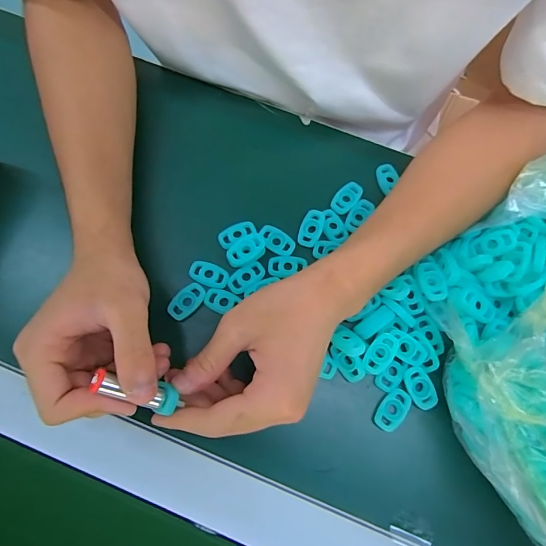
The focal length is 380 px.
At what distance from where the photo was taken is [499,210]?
0.964ft

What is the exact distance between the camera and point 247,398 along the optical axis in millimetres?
218

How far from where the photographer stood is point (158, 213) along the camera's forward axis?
330 millimetres

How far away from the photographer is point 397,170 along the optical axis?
1.111 ft

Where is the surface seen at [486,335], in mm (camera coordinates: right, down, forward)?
(163, 48, 291)

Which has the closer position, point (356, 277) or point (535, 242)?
point (356, 277)

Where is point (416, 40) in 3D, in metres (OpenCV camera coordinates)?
(0.098, -0.159, 0.260)

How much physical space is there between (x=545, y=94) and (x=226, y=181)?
253mm

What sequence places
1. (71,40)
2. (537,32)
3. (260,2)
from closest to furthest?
(537,32), (260,2), (71,40)

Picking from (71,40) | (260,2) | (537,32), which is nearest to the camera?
(537,32)

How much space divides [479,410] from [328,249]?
6.17 inches

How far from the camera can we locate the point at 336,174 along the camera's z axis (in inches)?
13.99

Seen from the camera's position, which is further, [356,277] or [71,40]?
[71,40]

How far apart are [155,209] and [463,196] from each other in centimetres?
24.9

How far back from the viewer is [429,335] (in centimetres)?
30.1

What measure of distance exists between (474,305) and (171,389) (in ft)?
0.75

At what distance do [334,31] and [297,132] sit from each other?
0.327 ft

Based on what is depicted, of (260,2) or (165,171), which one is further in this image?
(165,171)

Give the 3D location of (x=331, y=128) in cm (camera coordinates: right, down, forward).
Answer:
(5.6, -13.7, 36.0)

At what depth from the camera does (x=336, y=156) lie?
0.36 metres

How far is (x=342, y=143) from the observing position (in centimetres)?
35.6

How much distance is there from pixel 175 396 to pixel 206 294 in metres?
0.09

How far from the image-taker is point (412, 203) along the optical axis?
275 millimetres
